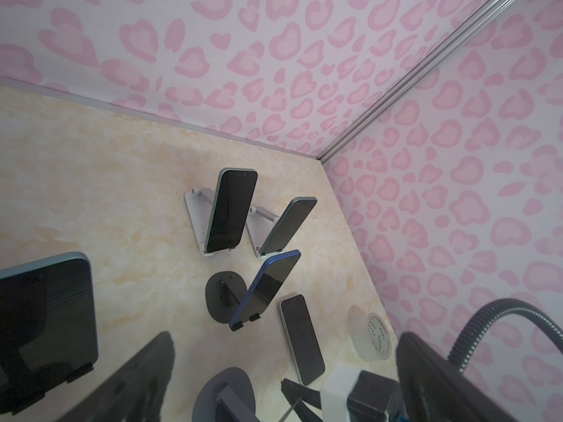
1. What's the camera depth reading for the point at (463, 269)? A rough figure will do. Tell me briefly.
Its depth is about 62 cm.
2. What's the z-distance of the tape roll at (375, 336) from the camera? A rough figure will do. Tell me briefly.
58 cm or so.
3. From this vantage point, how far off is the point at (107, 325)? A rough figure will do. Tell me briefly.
31 cm or so.
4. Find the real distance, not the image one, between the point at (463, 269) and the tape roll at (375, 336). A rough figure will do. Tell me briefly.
Approximately 29 cm.
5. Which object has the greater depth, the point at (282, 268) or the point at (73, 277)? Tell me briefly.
The point at (282, 268) sits farther back.
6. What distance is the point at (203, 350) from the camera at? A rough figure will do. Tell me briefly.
Roughly 36 cm.
